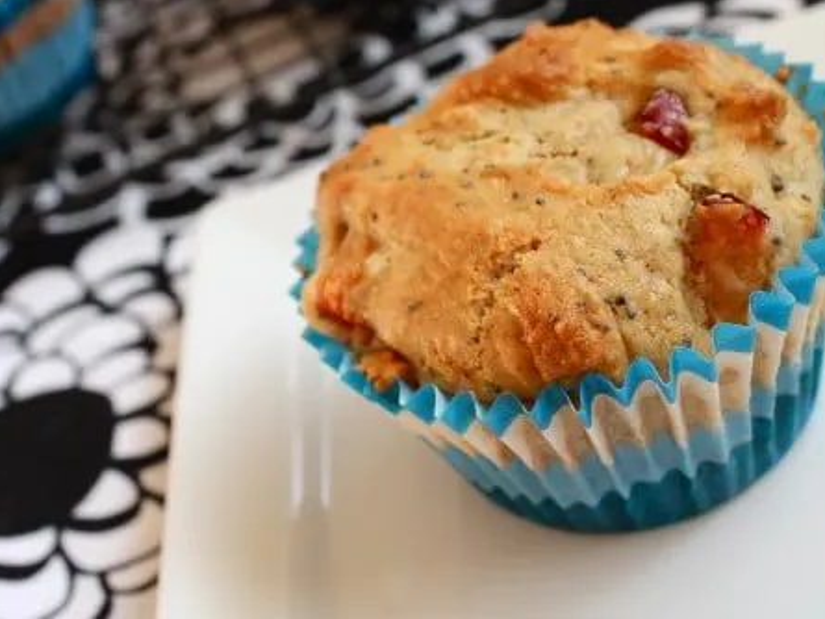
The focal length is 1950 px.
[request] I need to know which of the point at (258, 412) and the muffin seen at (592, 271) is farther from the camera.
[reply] the point at (258, 412)
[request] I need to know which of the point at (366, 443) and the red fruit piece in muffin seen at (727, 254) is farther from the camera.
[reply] the point at (366, 443)
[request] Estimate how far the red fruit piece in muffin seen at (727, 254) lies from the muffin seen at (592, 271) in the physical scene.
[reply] 0.7 inches
